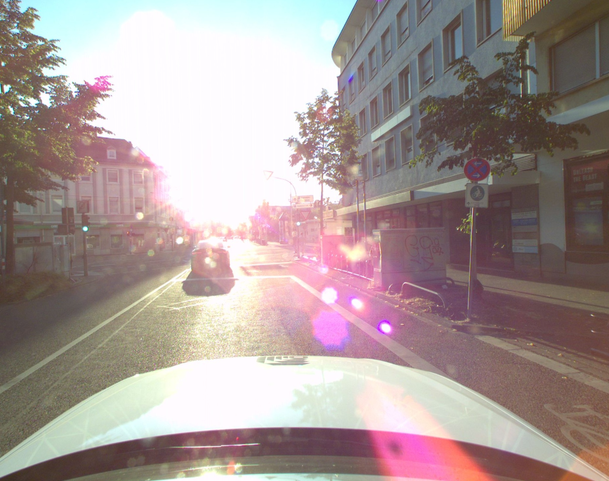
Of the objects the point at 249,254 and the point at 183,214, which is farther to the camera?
the point at 183,214

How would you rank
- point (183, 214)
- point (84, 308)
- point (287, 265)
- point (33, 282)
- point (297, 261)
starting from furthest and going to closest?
point (183, 214)
point (297, 261)
point (287, 265)
point (33, 282)
point (84, 308)

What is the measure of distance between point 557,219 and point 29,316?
1362cm

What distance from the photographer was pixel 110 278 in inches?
536

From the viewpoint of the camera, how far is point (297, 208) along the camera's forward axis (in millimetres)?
22211

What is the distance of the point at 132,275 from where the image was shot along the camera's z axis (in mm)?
14140

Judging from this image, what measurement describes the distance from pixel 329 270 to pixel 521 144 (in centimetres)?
868

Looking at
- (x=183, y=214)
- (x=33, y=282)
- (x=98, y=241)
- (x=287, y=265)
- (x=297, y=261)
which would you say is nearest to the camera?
(x=33, y=282)

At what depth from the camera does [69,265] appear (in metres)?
11.7

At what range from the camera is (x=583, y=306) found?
638 centimetres

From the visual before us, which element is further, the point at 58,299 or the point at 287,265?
the point at 287,265

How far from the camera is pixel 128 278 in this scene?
12807 mm

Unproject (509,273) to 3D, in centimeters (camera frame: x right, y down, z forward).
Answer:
(650, 103, 1080)

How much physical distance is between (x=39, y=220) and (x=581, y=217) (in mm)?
43795

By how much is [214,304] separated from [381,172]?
49.7 feet

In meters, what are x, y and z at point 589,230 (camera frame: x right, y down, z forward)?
(7.20, -0.26, 8.75)

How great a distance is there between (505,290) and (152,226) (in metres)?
39.8

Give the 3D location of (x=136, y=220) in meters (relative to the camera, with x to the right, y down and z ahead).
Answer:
(-21.63, -2.49, 38.54)

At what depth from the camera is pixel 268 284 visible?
33.6ft

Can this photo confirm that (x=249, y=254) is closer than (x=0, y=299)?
No

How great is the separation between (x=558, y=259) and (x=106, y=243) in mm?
41295

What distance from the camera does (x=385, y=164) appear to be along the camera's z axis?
748 inches

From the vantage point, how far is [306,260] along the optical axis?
19.5 meters
